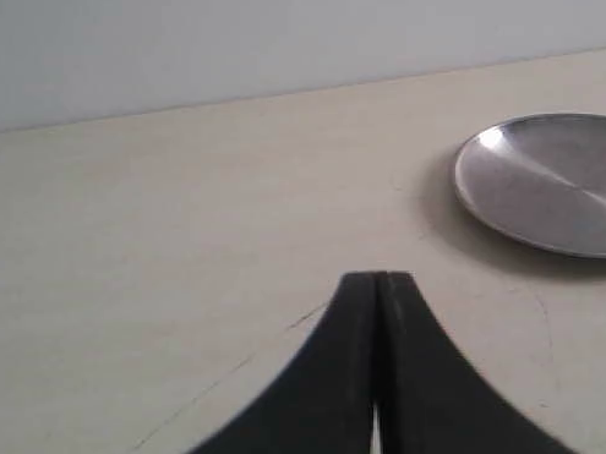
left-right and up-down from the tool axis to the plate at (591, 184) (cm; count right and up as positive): 16.9, -11.7
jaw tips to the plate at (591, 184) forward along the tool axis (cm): 33.8
